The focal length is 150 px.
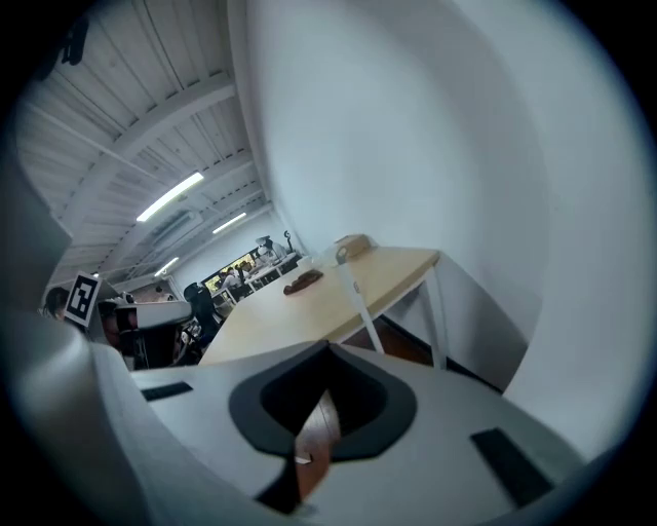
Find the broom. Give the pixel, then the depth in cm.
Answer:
(358, 297), 36.3 cm

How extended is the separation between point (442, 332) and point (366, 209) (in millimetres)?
679

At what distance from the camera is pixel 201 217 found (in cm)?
338.6

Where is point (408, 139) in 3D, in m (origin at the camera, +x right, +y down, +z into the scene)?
(0.217, -0.333, 0.329)

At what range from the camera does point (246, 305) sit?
0.984m

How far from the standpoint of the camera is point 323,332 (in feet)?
1.244

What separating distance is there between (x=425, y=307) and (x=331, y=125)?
0.866m

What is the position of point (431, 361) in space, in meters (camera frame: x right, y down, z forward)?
(0.647, 0.629, 0.763)

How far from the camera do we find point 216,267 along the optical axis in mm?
4032

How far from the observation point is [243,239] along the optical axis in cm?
423.0

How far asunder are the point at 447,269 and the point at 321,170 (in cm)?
84.0

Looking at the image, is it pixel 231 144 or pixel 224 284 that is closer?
pixel 231 144

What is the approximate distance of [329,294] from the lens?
0.566 metres

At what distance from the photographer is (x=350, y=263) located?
0.756m

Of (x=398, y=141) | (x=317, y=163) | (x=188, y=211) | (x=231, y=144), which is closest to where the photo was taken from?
(x=398, y=141)

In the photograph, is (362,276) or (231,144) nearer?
(362,276)

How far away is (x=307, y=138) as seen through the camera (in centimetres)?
77.0

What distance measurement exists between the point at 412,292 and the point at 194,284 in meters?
2.502
